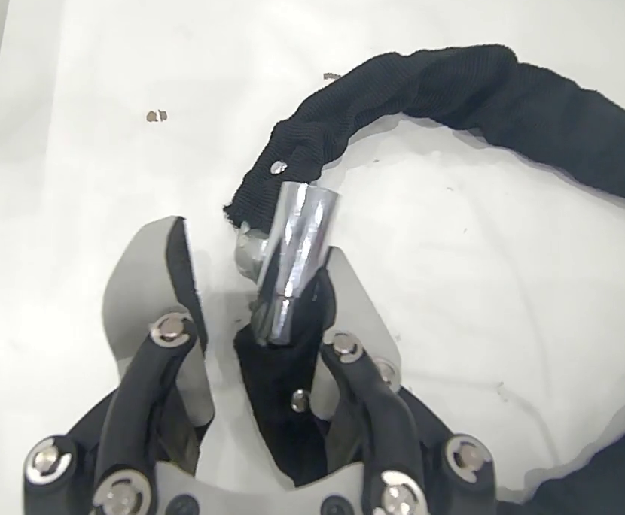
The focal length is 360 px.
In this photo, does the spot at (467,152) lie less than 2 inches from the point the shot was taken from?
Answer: No
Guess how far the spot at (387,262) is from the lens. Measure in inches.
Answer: 5.3
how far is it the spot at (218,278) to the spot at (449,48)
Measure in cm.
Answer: 12.2
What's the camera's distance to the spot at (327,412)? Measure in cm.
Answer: 8.7
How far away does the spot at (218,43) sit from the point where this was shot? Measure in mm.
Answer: 148
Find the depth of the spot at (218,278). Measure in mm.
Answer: 128
